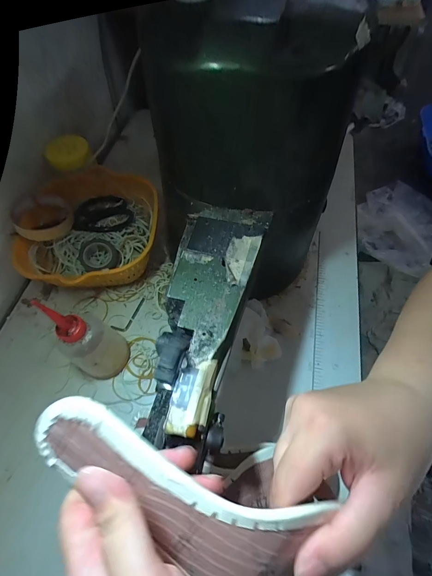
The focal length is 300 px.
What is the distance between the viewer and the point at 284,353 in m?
0.428

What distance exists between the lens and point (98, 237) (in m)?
0.468

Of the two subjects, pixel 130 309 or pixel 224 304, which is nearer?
pixel 224 304

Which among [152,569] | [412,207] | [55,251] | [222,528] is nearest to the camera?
[152,569]

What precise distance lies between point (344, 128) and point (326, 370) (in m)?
0.303

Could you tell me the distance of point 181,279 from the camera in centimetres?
27.6

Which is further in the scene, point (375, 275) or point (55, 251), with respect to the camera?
point (375, 275)

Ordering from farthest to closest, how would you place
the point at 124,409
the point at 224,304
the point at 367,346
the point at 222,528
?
the point at 367,346 > the point at 124,409 > the point at 224,304 > the point at 222,528

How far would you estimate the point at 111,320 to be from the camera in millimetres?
457

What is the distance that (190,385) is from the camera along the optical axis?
0.226 meters

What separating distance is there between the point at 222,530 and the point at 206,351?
0.114m

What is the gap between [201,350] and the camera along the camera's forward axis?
24.3 cm

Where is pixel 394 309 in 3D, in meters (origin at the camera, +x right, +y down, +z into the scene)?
(0.737, 0.090, 1.246)

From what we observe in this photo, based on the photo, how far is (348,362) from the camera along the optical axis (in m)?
0.421

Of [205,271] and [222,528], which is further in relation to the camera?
[205,271]

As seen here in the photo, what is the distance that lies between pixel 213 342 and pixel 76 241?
324mm

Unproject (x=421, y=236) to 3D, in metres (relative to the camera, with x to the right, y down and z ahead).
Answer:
(0.915, -0.229, 1.345)

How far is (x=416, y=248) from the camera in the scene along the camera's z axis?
131.9 centimetres

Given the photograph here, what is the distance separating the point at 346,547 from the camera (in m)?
0.154

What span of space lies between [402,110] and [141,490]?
2189 millimetres

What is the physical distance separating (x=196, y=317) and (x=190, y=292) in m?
0.025

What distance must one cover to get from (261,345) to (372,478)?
0.261 metres

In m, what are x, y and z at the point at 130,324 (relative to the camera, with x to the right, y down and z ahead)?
(-0.128, 0.055, 0.452)
